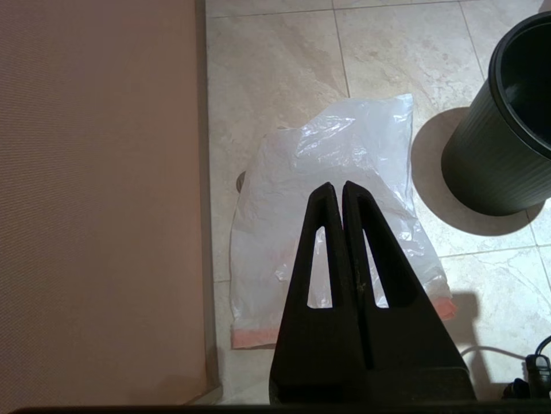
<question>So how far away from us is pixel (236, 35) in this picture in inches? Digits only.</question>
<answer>34.0</answer>
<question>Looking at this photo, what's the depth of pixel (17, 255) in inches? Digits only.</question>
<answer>9.4</answer>
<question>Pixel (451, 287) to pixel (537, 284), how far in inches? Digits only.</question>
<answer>6.2</answer>
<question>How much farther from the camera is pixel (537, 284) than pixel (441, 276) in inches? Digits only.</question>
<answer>4.9</answer>
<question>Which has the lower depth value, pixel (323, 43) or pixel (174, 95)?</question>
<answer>pixel (174, 95)</answer>
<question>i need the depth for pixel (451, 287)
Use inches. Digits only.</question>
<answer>25.5</answer>
